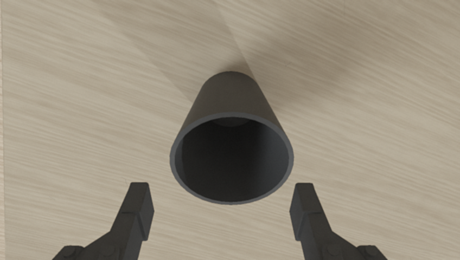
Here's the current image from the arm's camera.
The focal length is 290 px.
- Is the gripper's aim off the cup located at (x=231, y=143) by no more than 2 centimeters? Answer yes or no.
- No
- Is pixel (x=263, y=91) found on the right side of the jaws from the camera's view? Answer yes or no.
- Yes
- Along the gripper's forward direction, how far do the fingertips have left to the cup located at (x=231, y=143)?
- 7.9 centimeters
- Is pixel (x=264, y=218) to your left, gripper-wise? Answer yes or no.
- No
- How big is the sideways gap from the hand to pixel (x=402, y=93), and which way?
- 14.3 centimeters right
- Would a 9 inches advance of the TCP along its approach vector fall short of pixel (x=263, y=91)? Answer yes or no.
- No
